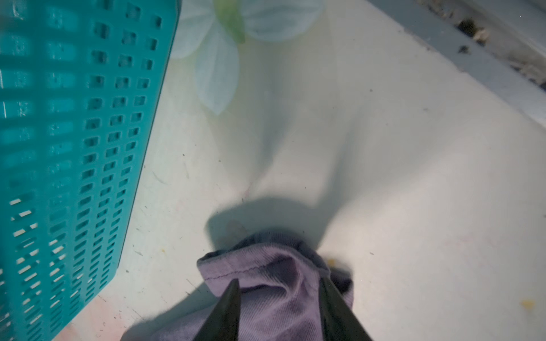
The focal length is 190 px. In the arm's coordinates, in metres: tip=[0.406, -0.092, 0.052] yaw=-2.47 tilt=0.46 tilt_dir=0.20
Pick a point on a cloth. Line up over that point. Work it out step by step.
Cloth: pixel (277, 268)
Spot straight below the gripper: (292, 249)
Error right in the image ≈ -0.008 m
Error up in the image ≈ -0.014 m
Image right, in the arm's axes = (cos(yaw), sin(yaw)) = (cos(-2.47), sin(-2.47)) = (-0.783, -0.622)
Image up, in the arm's axes = (-sin(yaw), cos(yaw)) = (0.622, -0.783)
Move = error right × image right + error up × image up = -0.008 × (-0.783, -0.622) + (-0.014) × (0.622, -0.783) = (-0.002, 0.016) m
Goal = tip + move = (0.406, -0.092) + (-0.002, 0.016) = (0.404, -0.076) m
Distance to move = √((-0.002)² + 0.016²) = 0.016 m
Lined up already (within 0.02 m)? 0.016 < 0.02, so yes
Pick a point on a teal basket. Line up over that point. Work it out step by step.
Teal basket: pixel (84, 52)
Spot straight below the gripper: (292, 249)
Error right in the image ≈ -0.077 m
Error up in the image ≈ 0.099 m
Image right, in the arm's axes = (cos(yaw), sin(yaw)) = (cos(-2.47), sin(-2.47)) = (-0.783, -0.622)
Image up, in the arm's axes = (-sin(yaw), cos(yaw)) = (0.622, -0.783)
Move = error right × image right + error up × image up = -0.077 × (-0.783, -0.622) + 0.099 × (0.622, -0.783) = (0.122, -0.030) m
Goal = tip + move = (0.406, -0.092) + (0.122, -0.030) = (0.528, -0.122) m
Distance to move = √(0.122² + (-0.030)²) = 0.126 m
Lined up already (within 0.02 m)? 0.126 ≥ 0.02, so no
